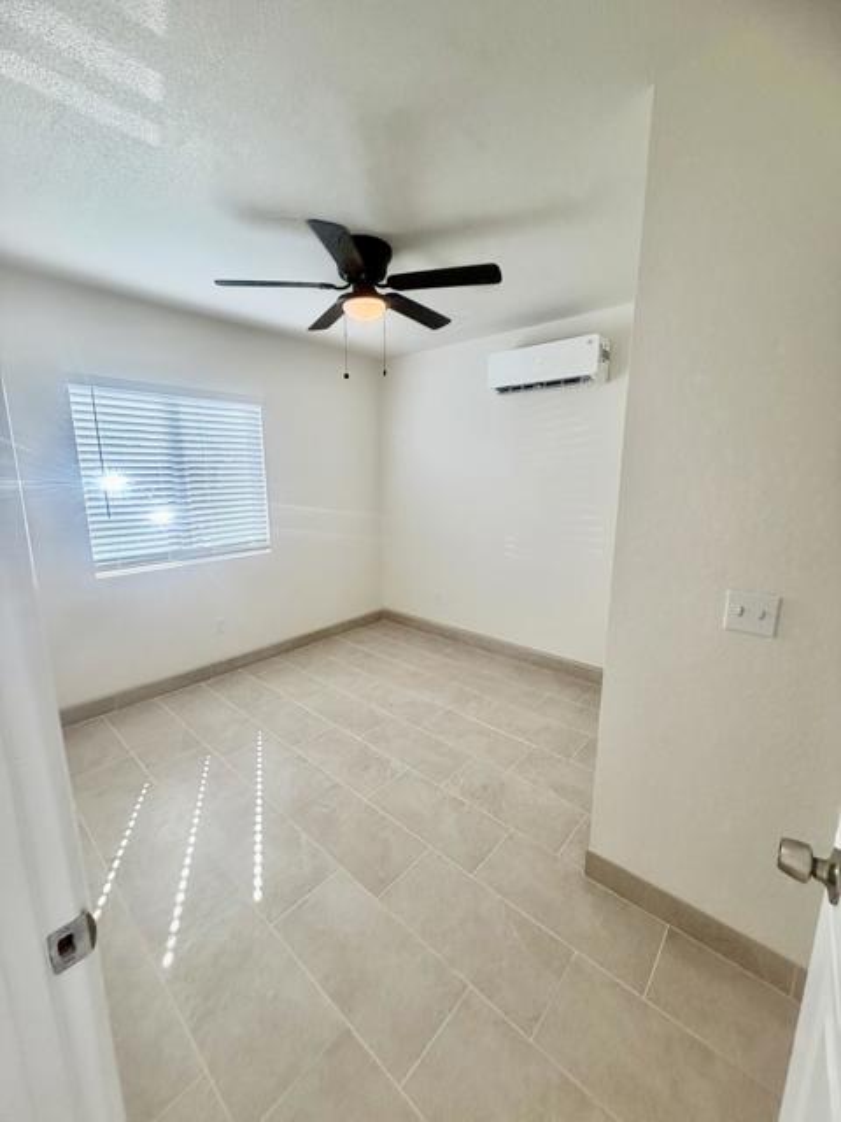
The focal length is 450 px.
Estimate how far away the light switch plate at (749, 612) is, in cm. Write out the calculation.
Endpoints: (723, 611), (780, 618)
Real size ≈ 15.6 cm
Size in pixels = sqrt((780 - 723)^2 + (618 - 611)^2) = 57 px
Distance = focal length * real size / size in pixels = 450 * 15.6 / 57 = 123.2 cm
